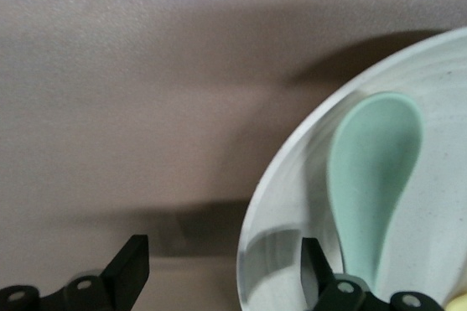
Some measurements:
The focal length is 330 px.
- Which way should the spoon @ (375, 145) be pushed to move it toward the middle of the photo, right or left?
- left
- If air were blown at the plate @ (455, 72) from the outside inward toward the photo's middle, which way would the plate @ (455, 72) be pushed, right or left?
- left
